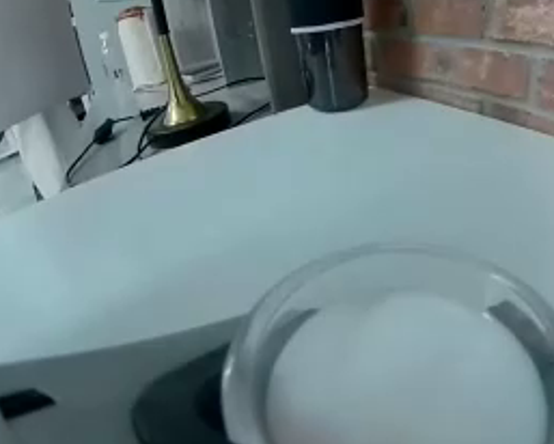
At what distance from the camera does pixel (134, 119) appear in meters? Answer in JSON.
Answer: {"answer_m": 0.635}
What's the range from the camera to pixel (399, 192) in meters? Answer in JSON.
Answer: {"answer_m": 0.226}
Distance of pixel (268, 233) relative to pixel (397, 91) in meters? Answer in JSON.
Answer: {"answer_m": 0.305}
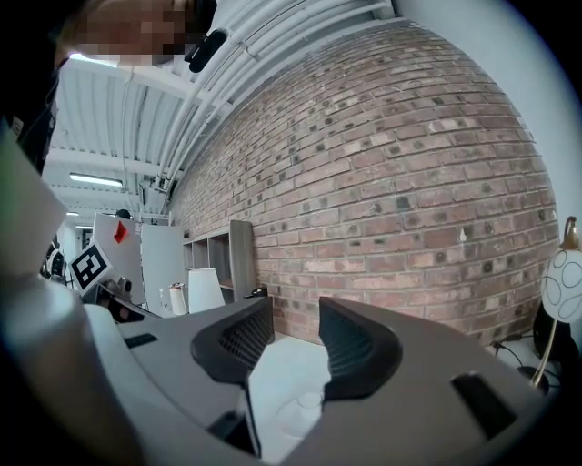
At what distance from the camera does pixel (349, 297) appear in meters? Answer in JSON.
Answer: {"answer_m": 0.430}
What's the range from the camera to pixel (224, 128) in meters? Answer in JSON.
Answer: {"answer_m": 1.110}
Distance of pixel (349, 297) relative to pixel (188, 171) in meters? Answer in JSON.
Answer: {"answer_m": 2.593}
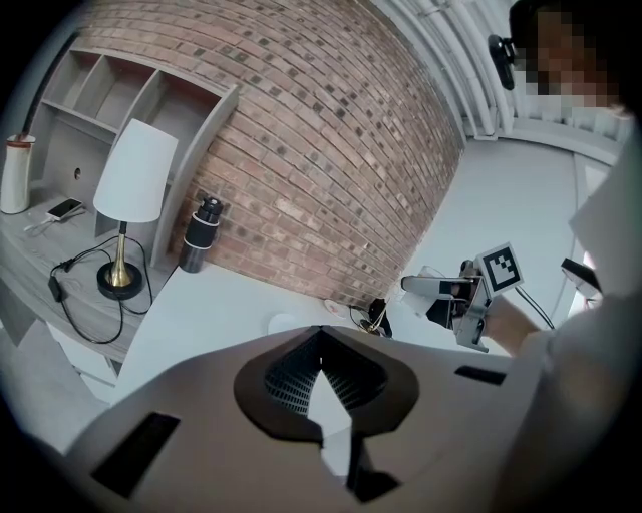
At what distance from the camera does the dish seen at (284, 324) appear in meters? Answer in JSON.
Answer: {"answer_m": 0.491}
What's the range from the camera to pixel (245, 258) in meters? Answer in JSON.
Answer: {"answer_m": 0.598}
Distance of pixel (455, 204) relative to pixel (427, 229) in meters? Answer in JSON.
Answer: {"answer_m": 0.332}
